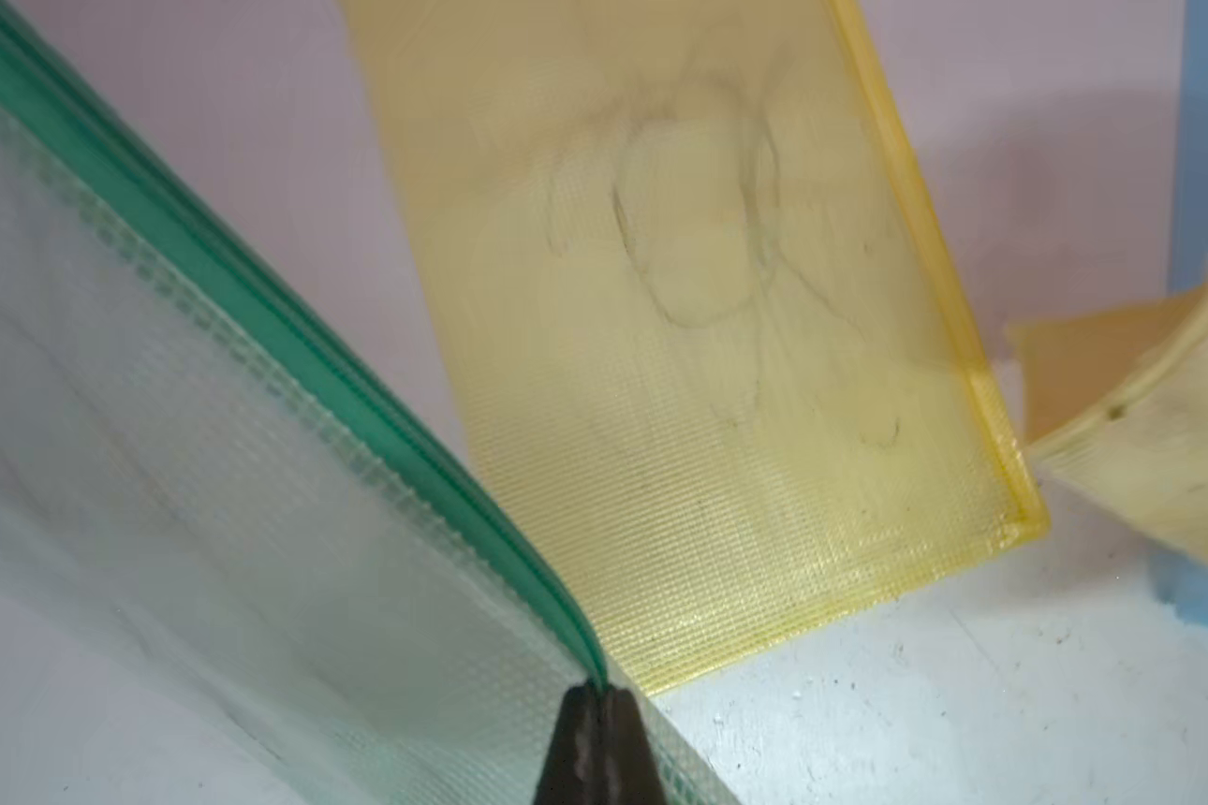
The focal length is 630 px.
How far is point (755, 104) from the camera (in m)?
0.312
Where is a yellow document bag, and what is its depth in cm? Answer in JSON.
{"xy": [699, 304], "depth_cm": 29.6}
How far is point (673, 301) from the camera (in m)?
0.295
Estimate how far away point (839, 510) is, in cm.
28.7
